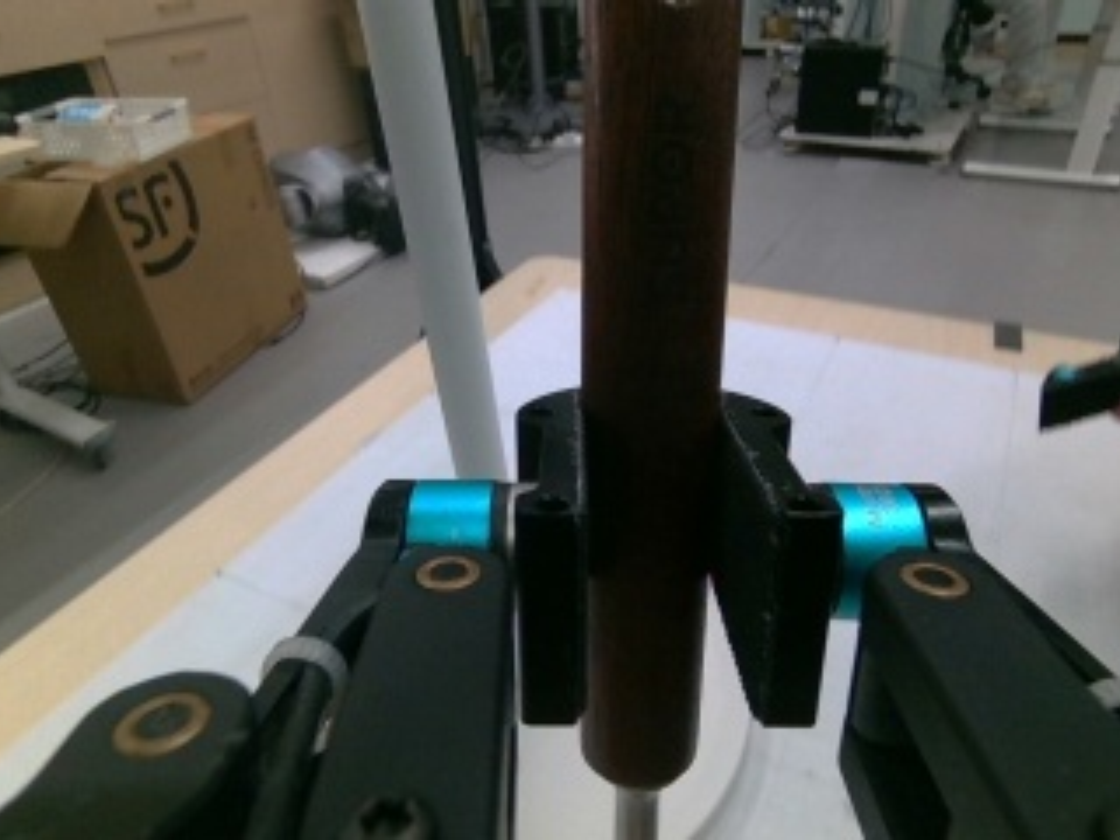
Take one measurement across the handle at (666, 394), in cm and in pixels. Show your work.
Real size ≈ 1.7 cm
Edge pixels: (584, 393), (720, 396)
Size in pixels = √((720 − 584)² + (396 − 393)²) = 136 px
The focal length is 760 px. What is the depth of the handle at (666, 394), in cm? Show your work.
Depth = focal length × real size ÷ size in pixels = 760 × 1.7 ÷ 136 = 9.5 cm
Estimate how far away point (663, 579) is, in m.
0.10
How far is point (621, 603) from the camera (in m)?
0.10
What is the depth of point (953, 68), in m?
3.27
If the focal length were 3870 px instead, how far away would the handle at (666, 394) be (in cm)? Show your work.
Depth = focal length × real size ÷ size in pixels = 3870 × 1.7 ÷ 136 = 48.4 cm
